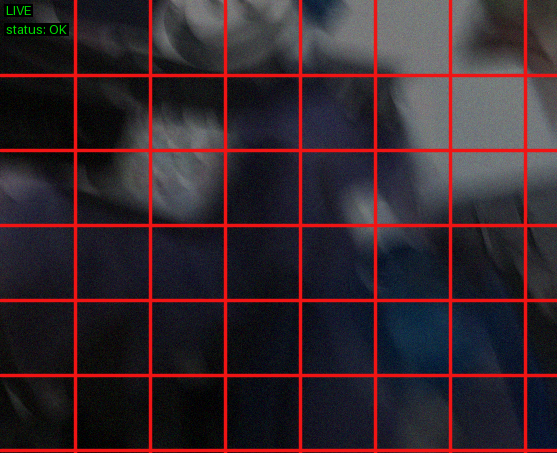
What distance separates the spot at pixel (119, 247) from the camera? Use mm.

158

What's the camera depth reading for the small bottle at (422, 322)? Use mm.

109

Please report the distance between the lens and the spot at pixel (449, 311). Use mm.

108

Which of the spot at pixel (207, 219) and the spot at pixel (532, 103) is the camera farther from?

spot at pixel (207, 219)

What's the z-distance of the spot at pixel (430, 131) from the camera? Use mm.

119

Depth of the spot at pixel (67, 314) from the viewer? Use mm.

152

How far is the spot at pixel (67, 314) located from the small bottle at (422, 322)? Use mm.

114

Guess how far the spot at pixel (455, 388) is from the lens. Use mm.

114

